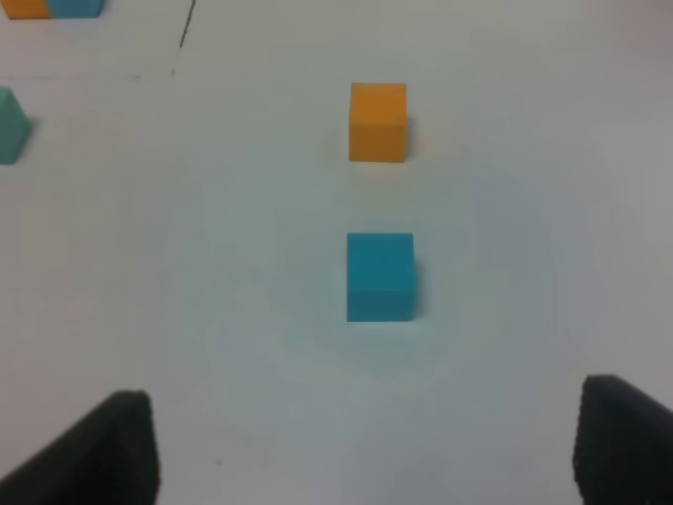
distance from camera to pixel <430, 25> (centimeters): 56.6
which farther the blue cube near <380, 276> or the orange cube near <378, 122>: orange cube
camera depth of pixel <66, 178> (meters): 0.458
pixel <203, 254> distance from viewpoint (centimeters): 42.1
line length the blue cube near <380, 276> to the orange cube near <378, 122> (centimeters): 12.7
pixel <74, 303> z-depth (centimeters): 39.8
